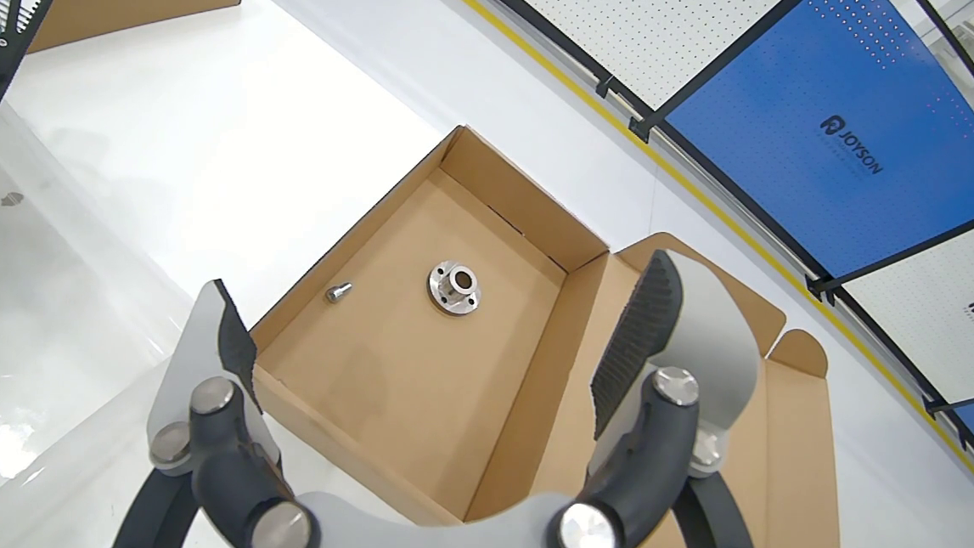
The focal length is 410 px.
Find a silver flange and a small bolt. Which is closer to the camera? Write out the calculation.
Silver flange: at (453, 280), depth ≈ 37.7 cm
Small bolt: at (336, 294), depth ≈ 33.3 cm
Depths: 33.3 < 37.7
Closer: small bolt
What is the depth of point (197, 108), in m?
0.362
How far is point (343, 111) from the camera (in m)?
0.432
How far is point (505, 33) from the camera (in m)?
1.737
